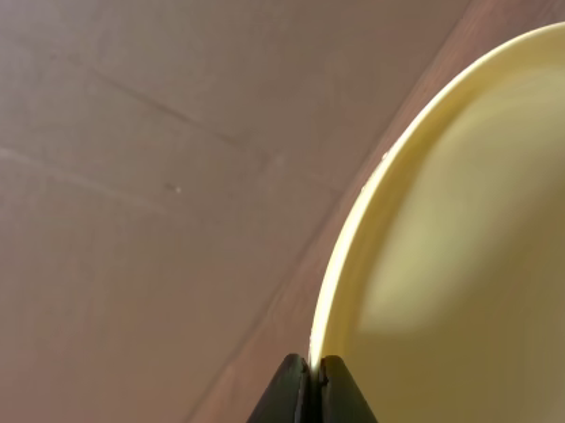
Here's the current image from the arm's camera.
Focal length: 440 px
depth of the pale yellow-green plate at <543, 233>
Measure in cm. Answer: Depth: 14.9 cm.
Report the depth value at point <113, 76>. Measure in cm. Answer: About 53.9 cm from the camera.
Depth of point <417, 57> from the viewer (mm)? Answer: Depth: 608 mm.
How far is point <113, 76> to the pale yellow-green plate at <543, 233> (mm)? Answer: It's about 515 mm.
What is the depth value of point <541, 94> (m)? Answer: Depth: 0.134 m.
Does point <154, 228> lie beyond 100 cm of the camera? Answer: no
